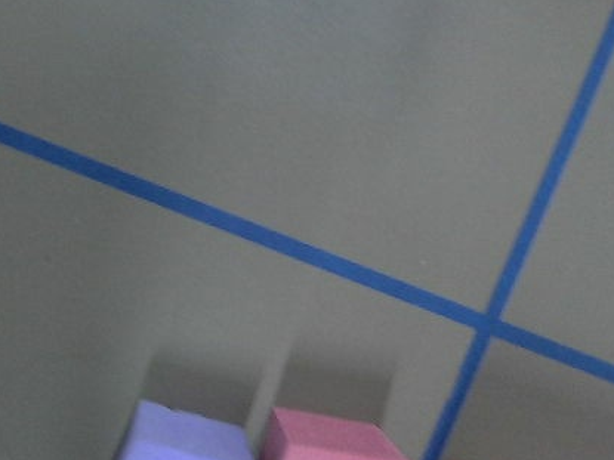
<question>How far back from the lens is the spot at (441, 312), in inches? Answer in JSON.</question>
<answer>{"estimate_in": 15}</answer>
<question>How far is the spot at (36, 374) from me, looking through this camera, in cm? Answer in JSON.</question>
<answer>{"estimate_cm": 34}</answer>
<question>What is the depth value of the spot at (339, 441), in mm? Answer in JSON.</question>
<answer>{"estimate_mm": 335}</answer>
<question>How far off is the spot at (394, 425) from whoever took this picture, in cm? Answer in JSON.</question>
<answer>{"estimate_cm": 38}</answer>
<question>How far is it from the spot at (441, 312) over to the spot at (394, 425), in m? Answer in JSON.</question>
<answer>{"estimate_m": 0.07}</answer>
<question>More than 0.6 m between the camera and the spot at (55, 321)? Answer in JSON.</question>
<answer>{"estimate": false}</answer>
